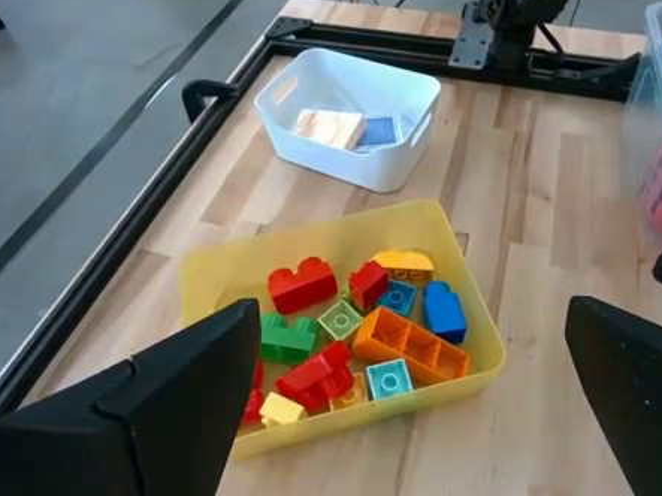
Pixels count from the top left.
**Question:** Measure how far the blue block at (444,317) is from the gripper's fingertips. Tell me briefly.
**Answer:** Around 33.9 cm to the blue block at (444,317).

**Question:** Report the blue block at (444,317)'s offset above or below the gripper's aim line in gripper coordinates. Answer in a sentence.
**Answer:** For the arm to point straight at the blue block at (444,317), its up/down shift in the gripper's own frame is 16.8 cm down.

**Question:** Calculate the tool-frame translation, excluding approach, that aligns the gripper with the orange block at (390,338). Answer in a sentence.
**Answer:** It's 0.4 cm right and 17.3 cm down in the gripper's frame.

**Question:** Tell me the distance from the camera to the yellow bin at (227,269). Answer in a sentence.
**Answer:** It's 48.4 cm away.

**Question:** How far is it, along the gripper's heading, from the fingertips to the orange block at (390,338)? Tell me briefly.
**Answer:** Looks like 26.3 cm.

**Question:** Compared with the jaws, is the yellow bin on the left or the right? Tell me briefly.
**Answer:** Left!

